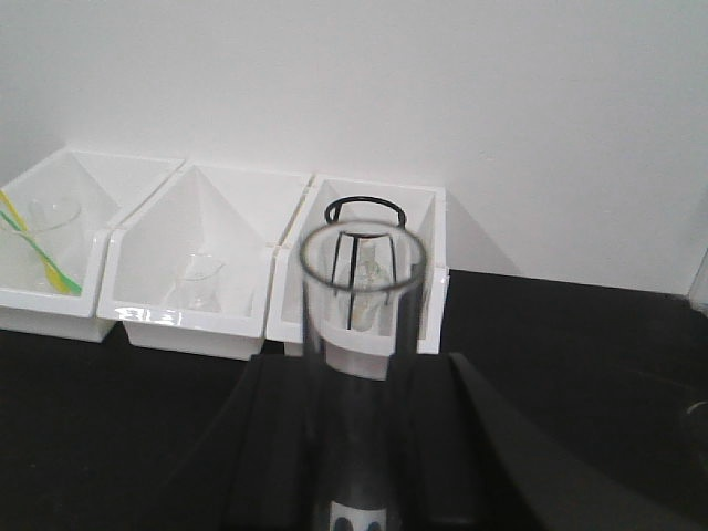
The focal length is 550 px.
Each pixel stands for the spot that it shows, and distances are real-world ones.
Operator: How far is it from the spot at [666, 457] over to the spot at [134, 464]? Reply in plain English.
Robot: Estimated: 44.1 cm.
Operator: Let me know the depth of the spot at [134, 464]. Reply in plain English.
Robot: The depth is 44.0 cm.
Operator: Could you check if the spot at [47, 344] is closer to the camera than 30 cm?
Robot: No.
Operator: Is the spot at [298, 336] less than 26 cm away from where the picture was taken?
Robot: No.
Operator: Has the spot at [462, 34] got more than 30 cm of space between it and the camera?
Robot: Yes.
